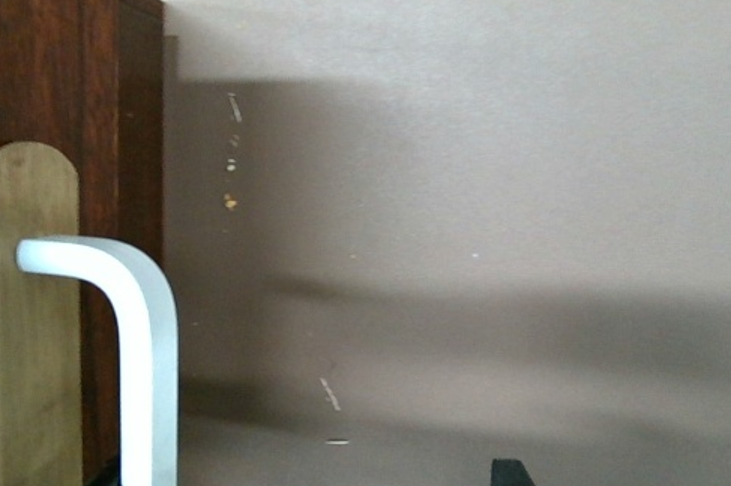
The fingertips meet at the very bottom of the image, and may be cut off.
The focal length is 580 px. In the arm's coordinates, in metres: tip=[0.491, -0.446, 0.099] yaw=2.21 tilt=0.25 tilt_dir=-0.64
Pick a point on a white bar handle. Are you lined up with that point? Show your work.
White bar handle: pixel (140, 380)
Going straight down, the gripper lands at: (391, 347)
Gap right in the picture ≈ -0.027 m
Gap up in the picture ≈ 0.040 m (measured in the arm's xy plane; from this camera angle, the point appears below the landing spot)
Picture right, in the arm's axes = (cos(yaw), sin(yaw)) = (cos(2.21), sin(2.21)) = (-0.597, 0.803)
Picture up, in the arm's axes = (-sin(yaw), cos(yaw)) = (-0.803, -0.597)
Move = gap right × picture right + gap up × picture up = -0.027 × (-0.597, 0.803) + 0.040 × (-0.803, -0.597) = (-0.016, -0.046) m
Target = tip + move = (0.491, -0.446) + (-0.016, -0.046) = (0.475, -0.492) m
Distance to move = √((-0.016)² + (-0.046)²) = 0.049 m
Lined up (within 0.02 m)? 0.049 ≥ 0.02, so no
